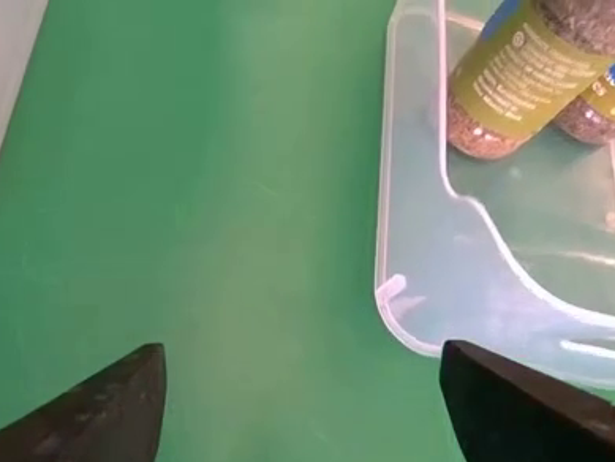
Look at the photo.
1. For a grab at the centre of this view, which way would the grab be too far relative to the brown nutrition label at (524,71), right or left?
left
2. From the wrist camera's view, which side of the tan-lidded spice jar at (552,41) faces away from the gripper: left or right?
right
